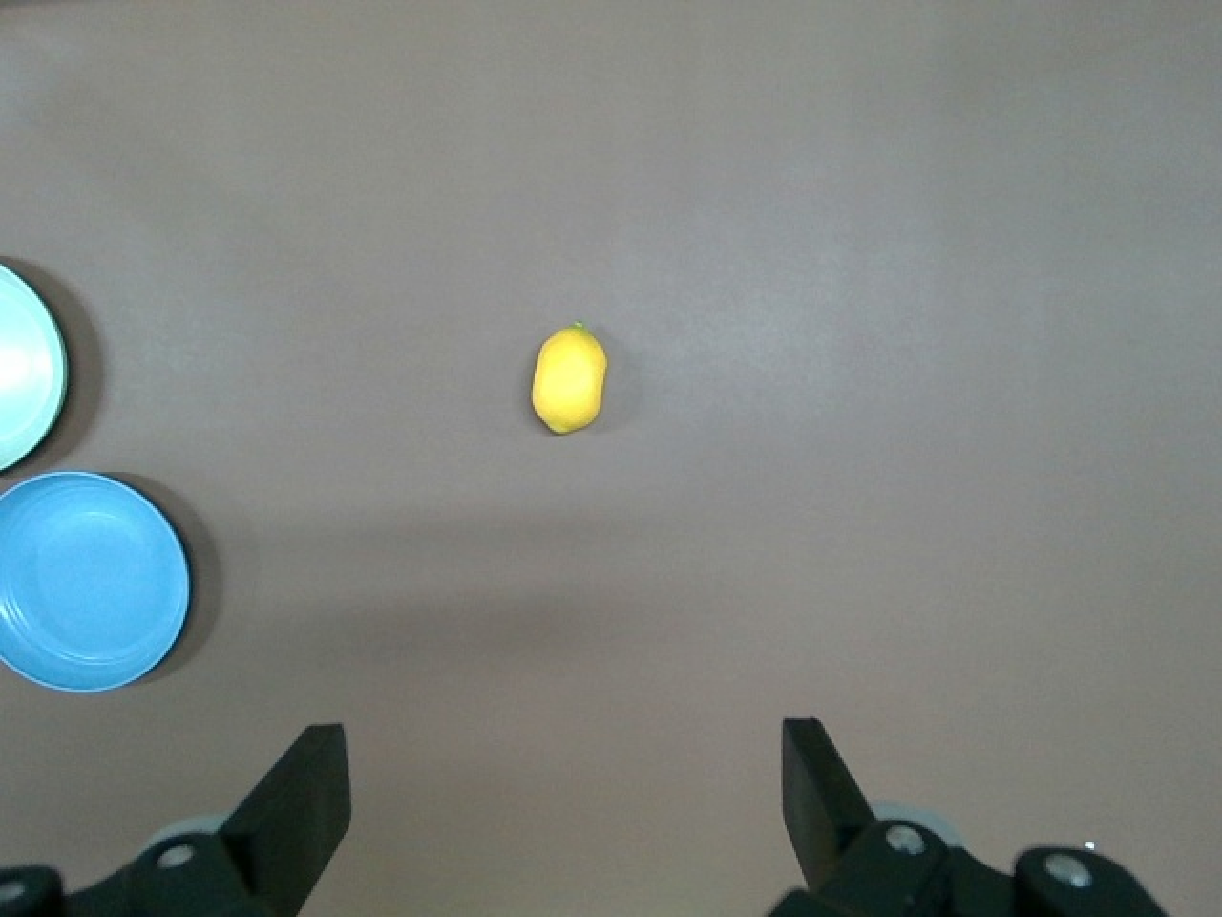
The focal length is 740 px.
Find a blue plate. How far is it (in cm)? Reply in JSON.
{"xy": [96, 577], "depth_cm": 65.9}
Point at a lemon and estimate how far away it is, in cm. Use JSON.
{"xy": [569, 371], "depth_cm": 58.1}
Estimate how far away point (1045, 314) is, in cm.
63.0
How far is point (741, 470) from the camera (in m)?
0.647
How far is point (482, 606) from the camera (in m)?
0.663
